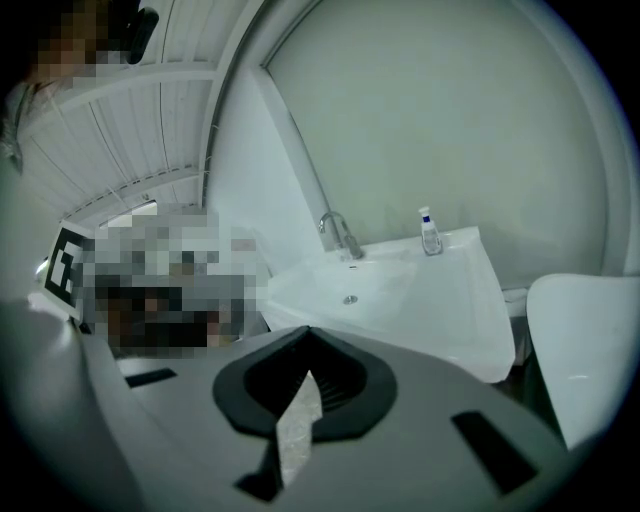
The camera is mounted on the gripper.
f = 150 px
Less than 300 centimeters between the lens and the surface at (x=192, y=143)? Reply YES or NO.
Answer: YES.
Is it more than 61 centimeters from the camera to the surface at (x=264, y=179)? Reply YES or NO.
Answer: YES.
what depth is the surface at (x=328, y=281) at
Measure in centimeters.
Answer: 80.6 centimeters, roughly.
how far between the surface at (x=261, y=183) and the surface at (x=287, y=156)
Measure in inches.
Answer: 16.2 inches or so.
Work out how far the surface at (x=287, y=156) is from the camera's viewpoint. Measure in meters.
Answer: About 0.828 meters.
